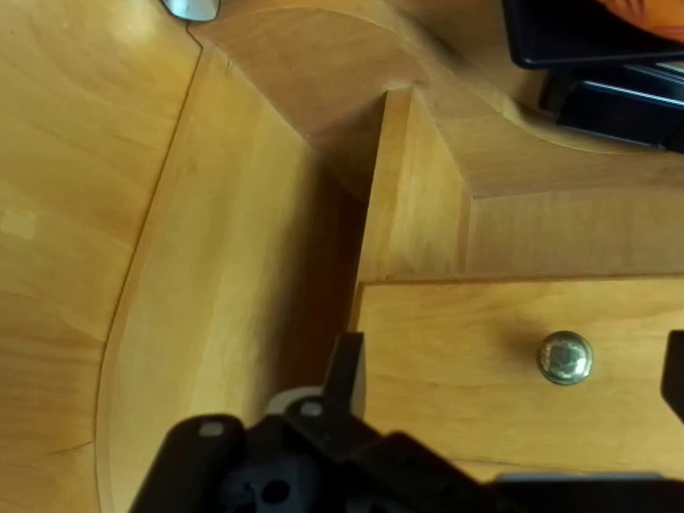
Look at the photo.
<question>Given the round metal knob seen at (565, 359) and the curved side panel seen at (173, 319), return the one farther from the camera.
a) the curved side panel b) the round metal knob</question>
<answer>a</answer>
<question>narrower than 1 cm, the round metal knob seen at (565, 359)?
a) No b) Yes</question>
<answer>a</answer>
